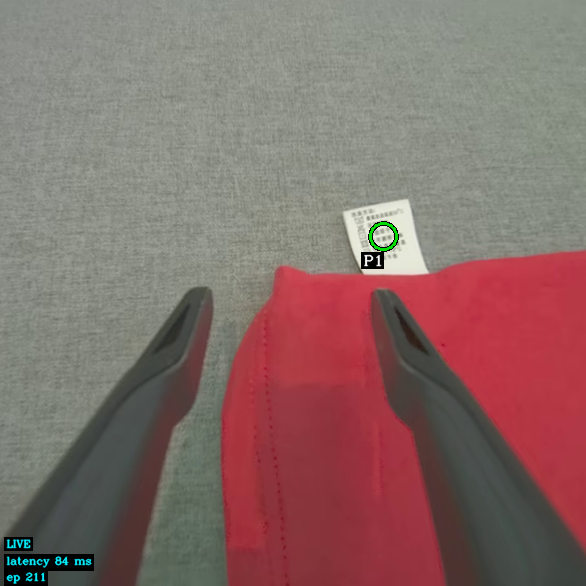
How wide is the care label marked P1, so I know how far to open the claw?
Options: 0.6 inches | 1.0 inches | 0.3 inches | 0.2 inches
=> 1.0 inches
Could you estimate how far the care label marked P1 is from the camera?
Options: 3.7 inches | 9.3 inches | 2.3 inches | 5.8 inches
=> 5.8 inches
